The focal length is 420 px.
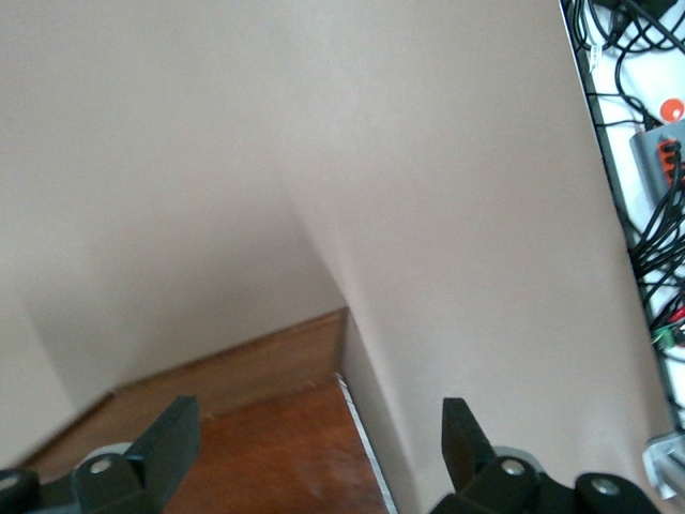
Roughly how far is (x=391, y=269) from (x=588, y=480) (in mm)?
431

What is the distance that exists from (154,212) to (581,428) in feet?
2.065

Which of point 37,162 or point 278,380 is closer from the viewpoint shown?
point 278,380

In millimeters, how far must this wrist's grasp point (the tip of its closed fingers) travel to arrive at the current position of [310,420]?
180

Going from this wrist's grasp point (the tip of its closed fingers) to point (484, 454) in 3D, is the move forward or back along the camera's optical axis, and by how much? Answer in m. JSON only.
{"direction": "back", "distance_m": 0.050}

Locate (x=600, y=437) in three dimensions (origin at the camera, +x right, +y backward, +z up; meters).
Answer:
(0.343, -0.552, -0.236)

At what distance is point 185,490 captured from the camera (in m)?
0.344

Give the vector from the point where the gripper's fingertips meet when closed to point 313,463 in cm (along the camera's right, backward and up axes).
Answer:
(-1.6, -17.3, -10.2)

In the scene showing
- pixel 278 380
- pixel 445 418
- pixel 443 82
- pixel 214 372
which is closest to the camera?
pixel 445 418

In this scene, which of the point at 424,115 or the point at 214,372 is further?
the point at 424,115

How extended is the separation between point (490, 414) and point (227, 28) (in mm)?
592

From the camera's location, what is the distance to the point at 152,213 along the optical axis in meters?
0.526

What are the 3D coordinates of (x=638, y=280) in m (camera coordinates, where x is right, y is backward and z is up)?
(0.371, -0.522, -0.023)

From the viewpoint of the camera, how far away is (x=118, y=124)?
1.679ft

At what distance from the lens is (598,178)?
50.5 cm

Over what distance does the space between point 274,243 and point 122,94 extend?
0.260 metres

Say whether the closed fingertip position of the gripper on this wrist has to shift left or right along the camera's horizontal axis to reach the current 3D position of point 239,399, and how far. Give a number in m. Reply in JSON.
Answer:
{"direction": "left", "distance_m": 0.080}

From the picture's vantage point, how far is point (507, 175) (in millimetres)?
508

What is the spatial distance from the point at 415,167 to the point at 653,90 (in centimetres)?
29.4

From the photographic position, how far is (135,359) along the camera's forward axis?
0.553 meters

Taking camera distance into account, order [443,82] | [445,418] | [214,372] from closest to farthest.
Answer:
[445,418] → [214,372] → [443,82]

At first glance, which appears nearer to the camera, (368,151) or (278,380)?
(278,380)

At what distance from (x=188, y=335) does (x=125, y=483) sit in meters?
0.479

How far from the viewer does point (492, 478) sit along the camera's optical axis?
0.329 feet

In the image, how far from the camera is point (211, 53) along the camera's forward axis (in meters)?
0.497

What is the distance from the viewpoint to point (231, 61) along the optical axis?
0.498 meters

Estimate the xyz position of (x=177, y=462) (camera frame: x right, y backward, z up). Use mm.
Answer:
(-54, -131, -64)
